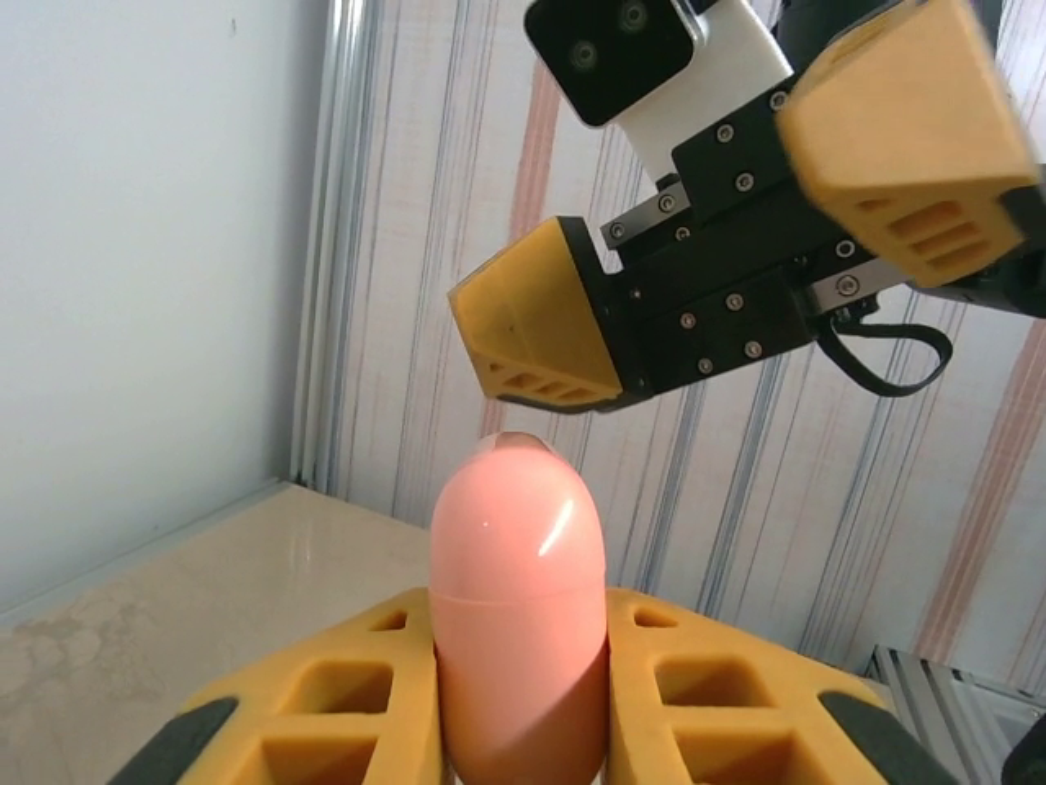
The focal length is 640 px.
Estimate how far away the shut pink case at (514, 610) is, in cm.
7.4
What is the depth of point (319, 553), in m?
0.680
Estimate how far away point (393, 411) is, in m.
0.830
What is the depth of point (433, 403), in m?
0.809
